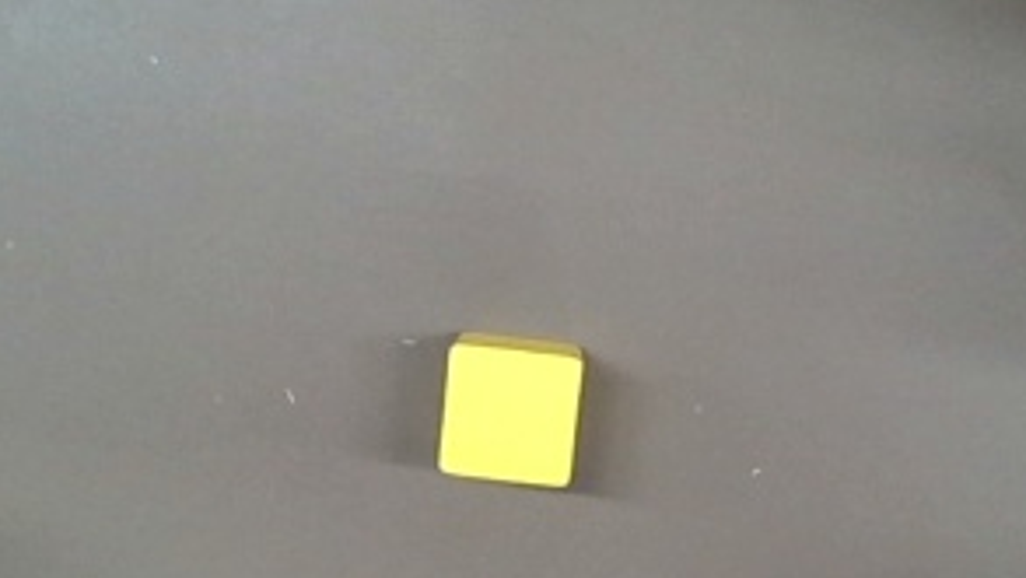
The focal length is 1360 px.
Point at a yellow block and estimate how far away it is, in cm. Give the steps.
Position in the image: (513, 390)
Edge pixels: (504, 482), (519, 339)
Apparent span = √((519 - 504)² + (482 - 339)²) = 144 px
Physical span ≈ 5.3 cm
Depth = focal length · physical span / apparent span = 1360 · 5.3 / 144 = 50.1 cm
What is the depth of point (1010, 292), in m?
0.54
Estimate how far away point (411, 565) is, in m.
0.57
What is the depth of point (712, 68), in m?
0.53
